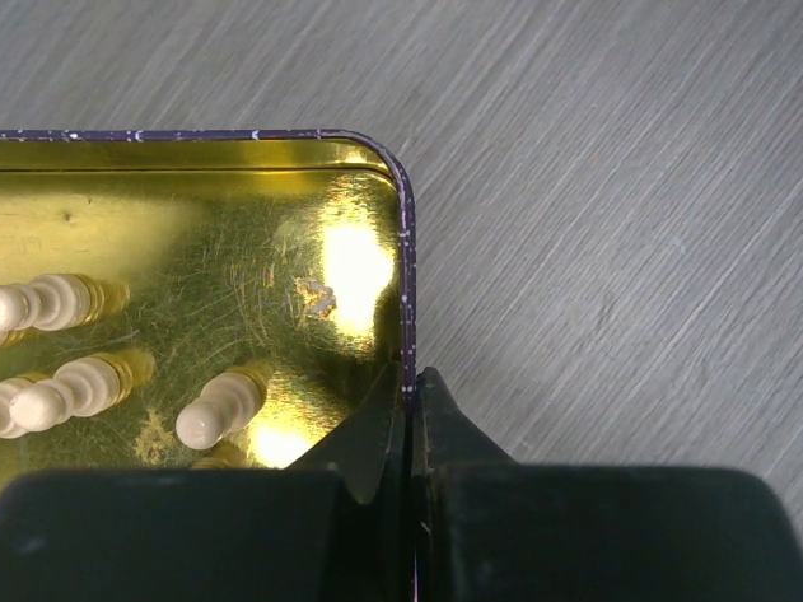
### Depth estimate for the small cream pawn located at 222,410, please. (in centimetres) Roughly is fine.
14 cm.

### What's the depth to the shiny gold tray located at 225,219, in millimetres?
160 mm.

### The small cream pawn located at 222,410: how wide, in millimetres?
14 mm.

